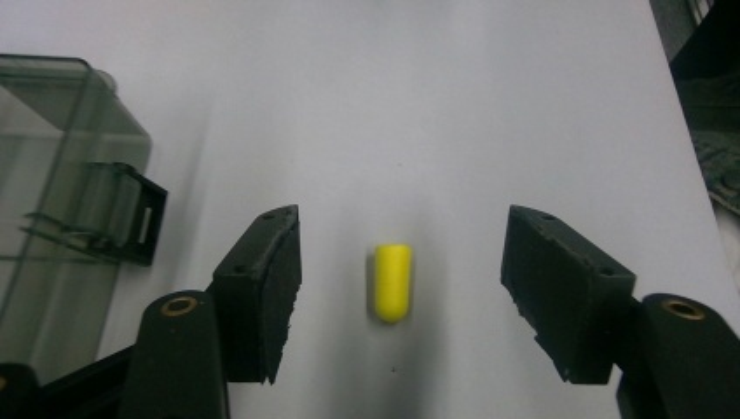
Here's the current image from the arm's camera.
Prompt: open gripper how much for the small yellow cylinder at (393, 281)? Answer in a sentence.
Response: A gripper closing on the small yellow cylinder at (393, 281) needs an opening of about 1.1 cm.

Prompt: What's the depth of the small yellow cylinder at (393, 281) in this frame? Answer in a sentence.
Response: From where the picture was taken, the small yellow cylinder at (393, 281) is about 12.5 cm away.

